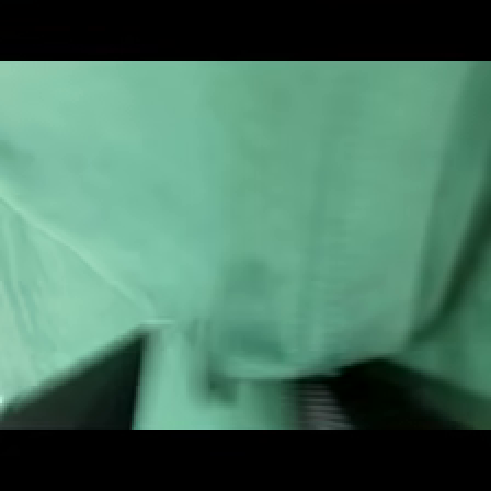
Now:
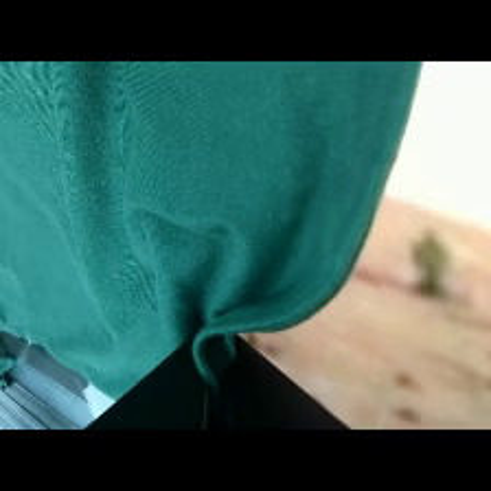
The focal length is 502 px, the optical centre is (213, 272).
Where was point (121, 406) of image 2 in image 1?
on the gripper
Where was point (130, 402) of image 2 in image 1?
on the gripper
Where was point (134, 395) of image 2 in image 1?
on the gripper
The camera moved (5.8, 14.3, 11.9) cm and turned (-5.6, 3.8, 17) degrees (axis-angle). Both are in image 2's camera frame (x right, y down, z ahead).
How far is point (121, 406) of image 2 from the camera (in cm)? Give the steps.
In image 1: it moves with the camera, so can't triangulate
Estimated depth ≈ 12.8 cm
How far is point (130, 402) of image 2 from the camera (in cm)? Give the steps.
In image 1: it moves with the camera, so can't triangulate
Estimated depth ≈ 13.0 cm
